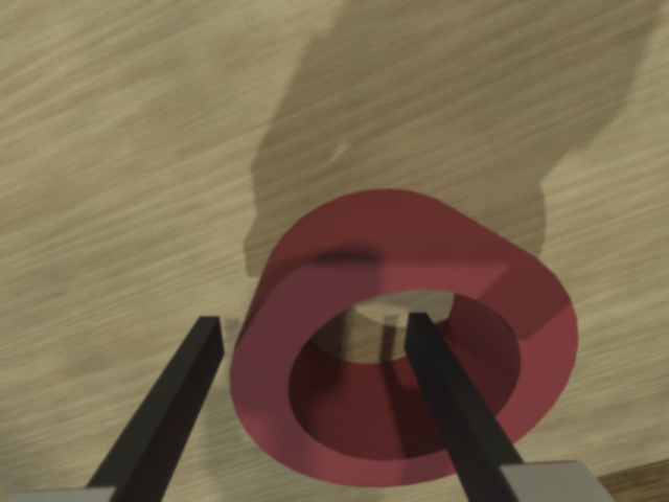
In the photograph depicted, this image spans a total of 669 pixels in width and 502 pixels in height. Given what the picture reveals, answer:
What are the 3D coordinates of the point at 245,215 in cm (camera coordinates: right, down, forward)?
(-3.6, -1.4, 11.4)

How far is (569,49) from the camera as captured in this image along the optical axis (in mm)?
97

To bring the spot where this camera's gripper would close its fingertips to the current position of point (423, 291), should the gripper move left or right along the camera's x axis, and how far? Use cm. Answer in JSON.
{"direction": "right", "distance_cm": 5.0}

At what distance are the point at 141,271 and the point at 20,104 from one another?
68mm

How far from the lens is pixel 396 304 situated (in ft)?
0.445

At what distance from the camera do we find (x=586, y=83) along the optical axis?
3.98 inches

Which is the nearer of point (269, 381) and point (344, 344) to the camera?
point (269, 381)

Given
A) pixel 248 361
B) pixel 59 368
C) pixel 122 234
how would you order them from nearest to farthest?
1. pixel 248 361
2. pixel 122 234
3. pixel 59 368

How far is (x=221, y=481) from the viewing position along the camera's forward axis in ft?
0.608

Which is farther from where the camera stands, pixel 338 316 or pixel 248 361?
pixel 338 316

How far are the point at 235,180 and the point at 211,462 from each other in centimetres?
18.0

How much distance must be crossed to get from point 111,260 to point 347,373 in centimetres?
11.9

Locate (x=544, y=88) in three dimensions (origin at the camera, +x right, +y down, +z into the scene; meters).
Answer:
(0.076, -0.059, 0.101)

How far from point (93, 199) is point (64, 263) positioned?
0.112 ft

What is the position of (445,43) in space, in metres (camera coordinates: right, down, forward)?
(0.037, -0.070, 0.094)

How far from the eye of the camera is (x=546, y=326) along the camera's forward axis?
8.4 cm

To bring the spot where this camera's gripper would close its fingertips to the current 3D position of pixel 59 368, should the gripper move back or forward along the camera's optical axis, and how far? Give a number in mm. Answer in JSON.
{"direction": "forward", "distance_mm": 36}

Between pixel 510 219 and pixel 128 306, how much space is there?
0.176 m

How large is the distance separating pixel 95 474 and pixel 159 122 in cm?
10.0

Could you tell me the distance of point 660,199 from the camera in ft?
0.397

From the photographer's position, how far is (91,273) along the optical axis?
0.120m

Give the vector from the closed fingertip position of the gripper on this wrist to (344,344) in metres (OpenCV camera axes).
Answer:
(0.012, 0.018, 0.040)

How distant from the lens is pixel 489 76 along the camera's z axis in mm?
98

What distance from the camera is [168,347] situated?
0.454 ft

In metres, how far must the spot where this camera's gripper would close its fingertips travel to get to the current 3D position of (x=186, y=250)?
0.065

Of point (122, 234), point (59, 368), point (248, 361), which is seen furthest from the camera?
point (59, 368)

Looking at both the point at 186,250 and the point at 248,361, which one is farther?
the point at 186,250
